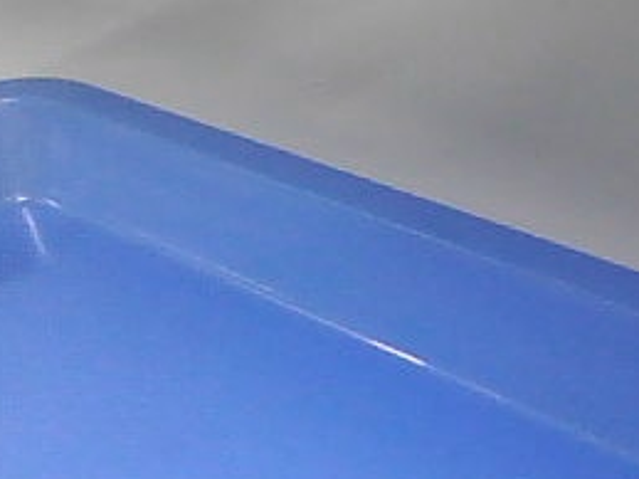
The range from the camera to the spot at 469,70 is 41.6cm.
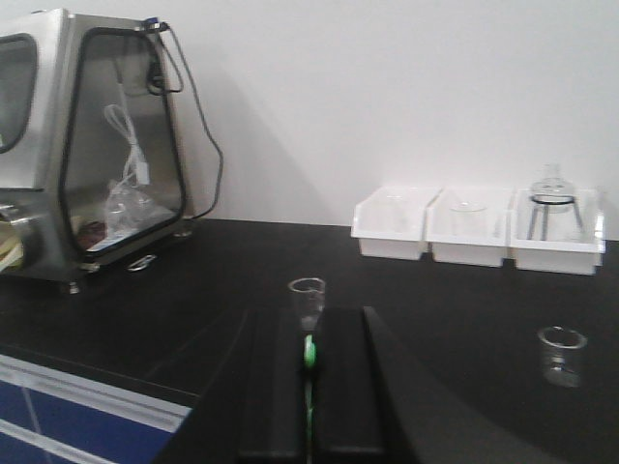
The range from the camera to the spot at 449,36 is 105.9cm.
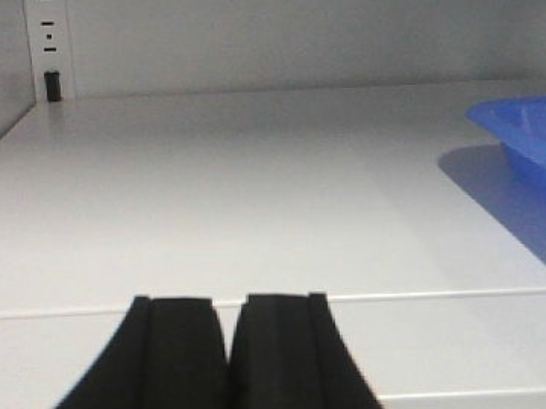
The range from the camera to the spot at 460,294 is 25.0cm.
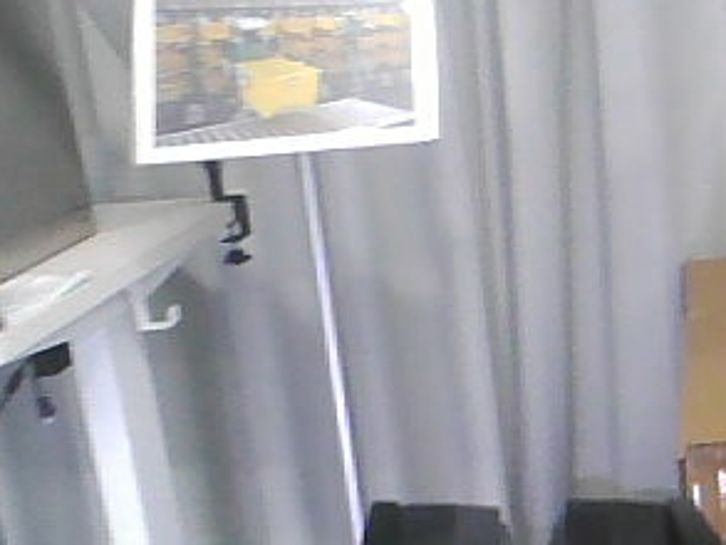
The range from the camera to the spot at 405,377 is 178.5cm.
